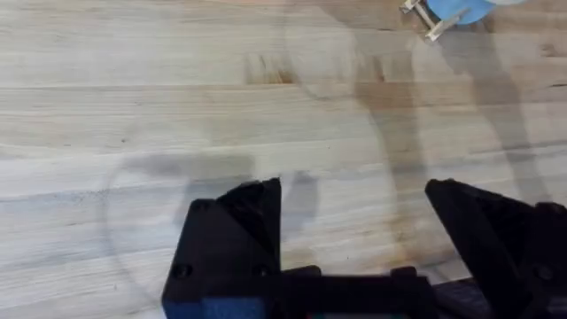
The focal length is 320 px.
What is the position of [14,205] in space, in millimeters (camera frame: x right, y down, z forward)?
(-336, 53, 406)

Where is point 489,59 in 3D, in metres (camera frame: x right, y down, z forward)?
(0.394, -0.195, 0.610)

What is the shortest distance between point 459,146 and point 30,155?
2.191 ft

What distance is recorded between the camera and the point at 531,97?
634mm

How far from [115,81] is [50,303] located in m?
0.302

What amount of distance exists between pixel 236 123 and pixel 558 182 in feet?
2.141

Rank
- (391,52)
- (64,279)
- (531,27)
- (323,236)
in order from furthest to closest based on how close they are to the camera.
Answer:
(531,27), (391,52), (323,236), (64,279)

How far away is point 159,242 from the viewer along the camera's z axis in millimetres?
450

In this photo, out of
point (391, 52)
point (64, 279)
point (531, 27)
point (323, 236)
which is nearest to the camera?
point (64, 279)

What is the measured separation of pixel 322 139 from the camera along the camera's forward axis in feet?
1.698

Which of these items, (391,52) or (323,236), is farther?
(391,52)

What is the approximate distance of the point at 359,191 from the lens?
0.532 m

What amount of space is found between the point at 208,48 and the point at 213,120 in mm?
106

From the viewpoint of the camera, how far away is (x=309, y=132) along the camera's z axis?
51.2 centimetres

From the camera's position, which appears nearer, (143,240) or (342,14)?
(143,240)

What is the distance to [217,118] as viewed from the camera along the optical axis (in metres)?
0.475

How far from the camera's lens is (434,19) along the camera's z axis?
0.569 metres

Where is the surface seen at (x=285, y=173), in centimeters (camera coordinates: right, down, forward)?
(0.7, 1.6, 50.0)

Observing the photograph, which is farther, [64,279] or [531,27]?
[531,27]

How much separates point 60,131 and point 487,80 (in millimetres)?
712

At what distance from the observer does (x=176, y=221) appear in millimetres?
456

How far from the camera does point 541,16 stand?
0.647 metres

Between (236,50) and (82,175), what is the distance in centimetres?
27.5
